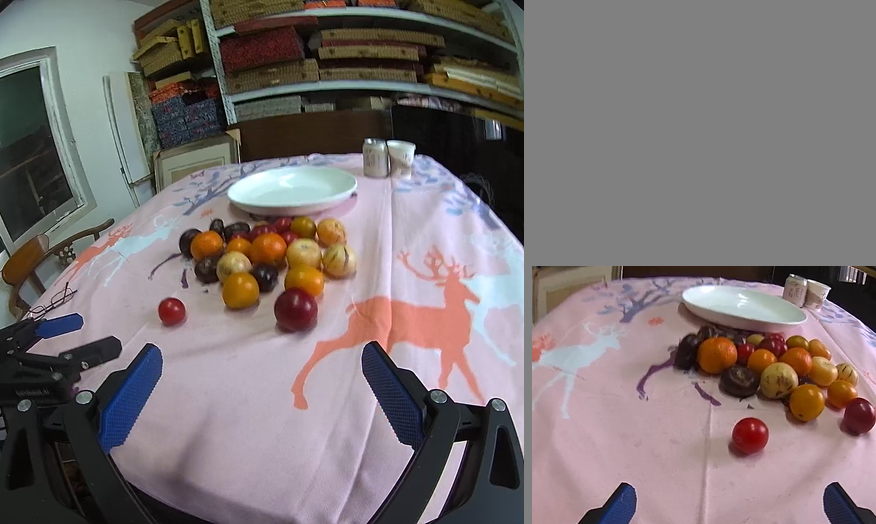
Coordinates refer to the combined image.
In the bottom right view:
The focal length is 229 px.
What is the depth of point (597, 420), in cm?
22.0
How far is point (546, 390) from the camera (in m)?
0.250
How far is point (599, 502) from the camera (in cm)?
15.4
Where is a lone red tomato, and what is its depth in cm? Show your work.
Pixel: (749, 435)
Opposite edges: (749, 455), (750, 417)
Apparent span = √((750 − 749)² + (455 − 417)²) = 38 px
Real span ≈ 3.3 cm
Depth = focal length × real span ÷ apparent span = 229 × 3.3 ÷ 38 = 19.9 cm
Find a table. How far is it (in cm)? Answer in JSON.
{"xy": [658, 437], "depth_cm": 21.0}
